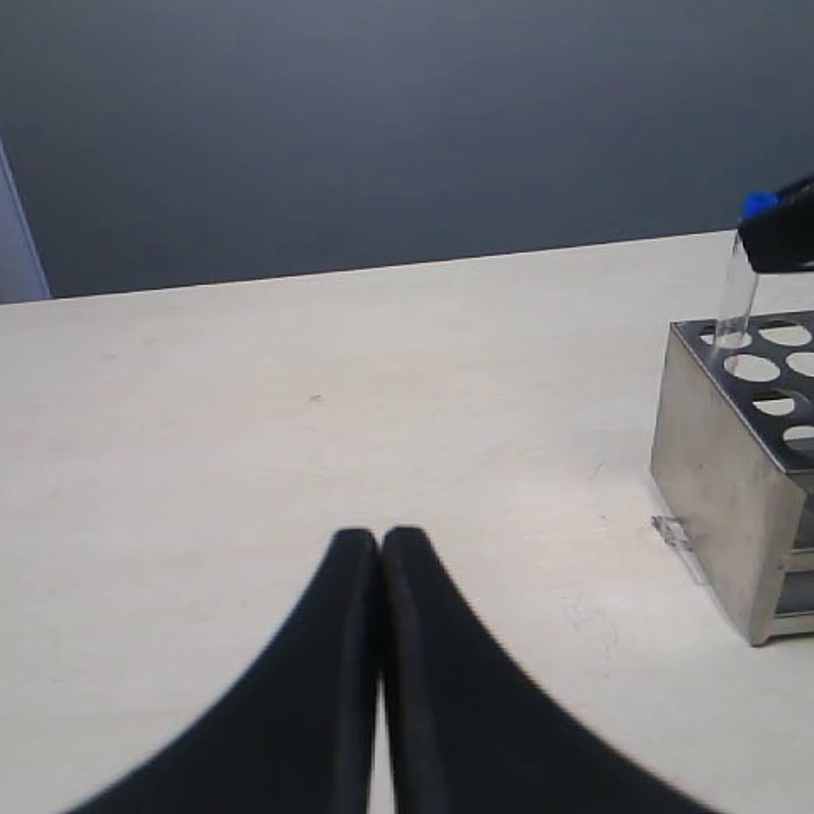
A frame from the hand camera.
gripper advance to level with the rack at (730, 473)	20.7 centimeters
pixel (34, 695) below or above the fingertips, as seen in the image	below
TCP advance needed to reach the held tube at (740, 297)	24.3 centimeters
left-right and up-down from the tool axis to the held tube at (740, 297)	15.6 centimeters to the right, 2.4 centimeters down
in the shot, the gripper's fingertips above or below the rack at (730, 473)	below
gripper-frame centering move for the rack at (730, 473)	14.6 centimeters to the right, 8.9 centimeters down
